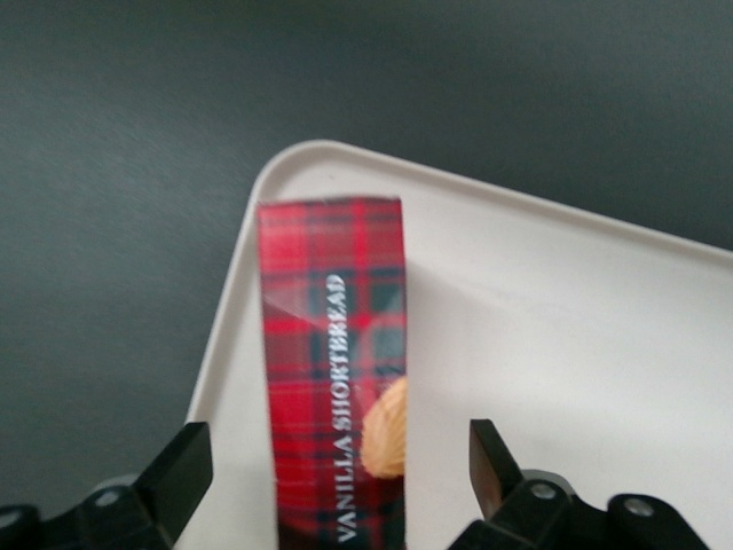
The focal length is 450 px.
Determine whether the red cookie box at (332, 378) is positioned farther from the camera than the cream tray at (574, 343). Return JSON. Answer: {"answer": false}
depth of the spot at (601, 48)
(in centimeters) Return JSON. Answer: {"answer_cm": 23.8}
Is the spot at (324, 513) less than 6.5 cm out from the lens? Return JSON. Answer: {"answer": false}
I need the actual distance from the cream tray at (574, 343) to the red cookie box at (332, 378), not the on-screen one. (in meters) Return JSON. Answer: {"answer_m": 0.157}
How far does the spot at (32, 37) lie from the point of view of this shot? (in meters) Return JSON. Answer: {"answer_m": 0.224}
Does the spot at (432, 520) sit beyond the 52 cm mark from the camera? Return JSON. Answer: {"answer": false}
